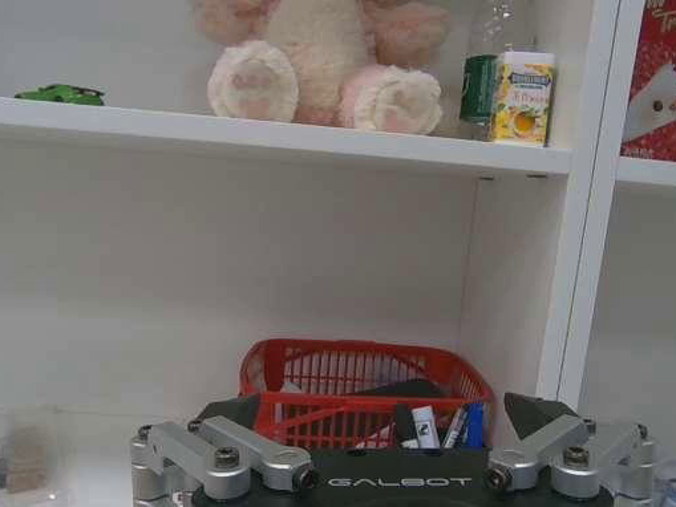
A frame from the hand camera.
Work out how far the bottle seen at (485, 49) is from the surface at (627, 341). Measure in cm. 43.8 cm
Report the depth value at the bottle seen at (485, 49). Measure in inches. 18.9 in
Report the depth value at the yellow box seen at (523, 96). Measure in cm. 43.4 cm
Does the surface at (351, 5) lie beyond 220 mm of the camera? yes
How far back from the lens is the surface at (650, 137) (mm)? 559 mm
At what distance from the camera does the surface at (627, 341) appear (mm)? 674 mm
